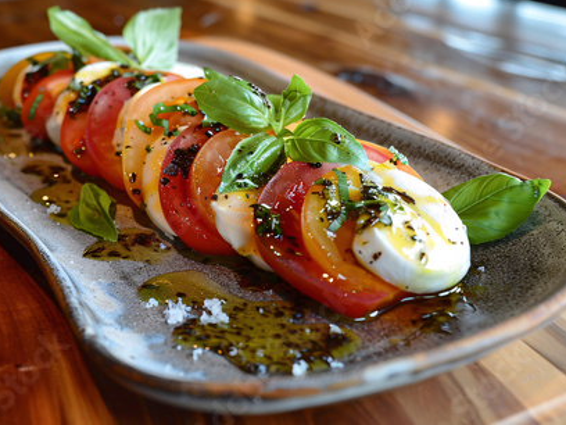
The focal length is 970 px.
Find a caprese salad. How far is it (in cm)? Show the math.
Position in the image: (251, 170)
Edge pixels: (10, 70), (468, 257)
Apparent size = √((468 − 10)² + (257 − 70)²) = 495 px
Real size ≈ 21.4 cm
Depth = focal length × real size / apparent size = 970 × 21.4 / 495 = 41.9 cm
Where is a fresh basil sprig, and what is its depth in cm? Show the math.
Position in the image: (272, 129)
Edge pixels: (194, 97), (369, 165)
Apparent size = √((369 − 194)² + (165 − 97)²) = 188 px
Real size ≈ 8.1 cm
Depth = focal length × real size / apparent size = 970 × 8.1 / 188 = 41.8 cm
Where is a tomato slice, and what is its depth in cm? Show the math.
Position in the image: (294, 242)
Edge pixels: (278, 172), (341, 313)
Apparent size = √((341 − 278)² + (313 − 172)²) = 154 px
Real size ≈ 6.4 cm
Depth = focal length × real size / apparent size = 970 × 6.4 / 154 = 40.3 cm
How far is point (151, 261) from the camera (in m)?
0.431
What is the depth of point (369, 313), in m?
0.383
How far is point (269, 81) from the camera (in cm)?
57.6
